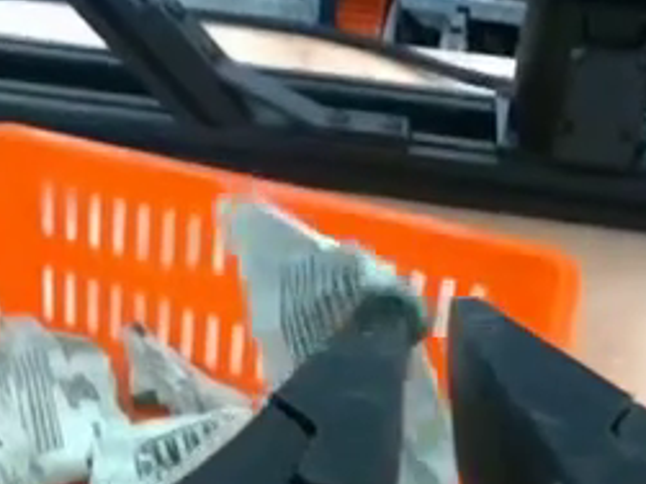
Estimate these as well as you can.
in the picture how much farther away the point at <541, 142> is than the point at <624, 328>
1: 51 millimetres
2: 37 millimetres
1
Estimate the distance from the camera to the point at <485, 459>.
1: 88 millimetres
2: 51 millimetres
1
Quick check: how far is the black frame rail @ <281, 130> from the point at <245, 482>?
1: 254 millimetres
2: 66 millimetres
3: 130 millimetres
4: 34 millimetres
1
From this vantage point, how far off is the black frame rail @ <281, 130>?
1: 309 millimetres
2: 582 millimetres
1
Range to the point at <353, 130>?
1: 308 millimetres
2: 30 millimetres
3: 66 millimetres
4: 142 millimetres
1
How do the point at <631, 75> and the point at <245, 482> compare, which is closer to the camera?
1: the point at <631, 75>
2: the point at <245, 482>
2
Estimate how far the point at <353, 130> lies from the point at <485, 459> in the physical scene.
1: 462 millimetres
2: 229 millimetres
2
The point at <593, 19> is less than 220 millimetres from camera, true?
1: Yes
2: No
2
